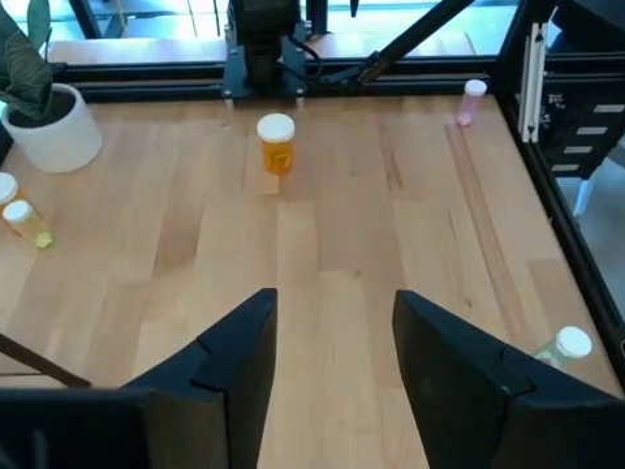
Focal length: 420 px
If you're looking at the small cap at <574, 345> in the image and want to look at the white cap at <276, 125> next, which way do you shift your gaze, right or left?
left
If the white cap at <276, 125> started tipping sideways toward the small cap at <574, 345>, which side of the white cap at <276, 125>, right or left as the camera sees it, would need a brace?
right
Sorting by position in the frame with the highest in the image listed first, which of the small cap at <574, 345> or the white cap at <276, 125> comes first?
the white cap
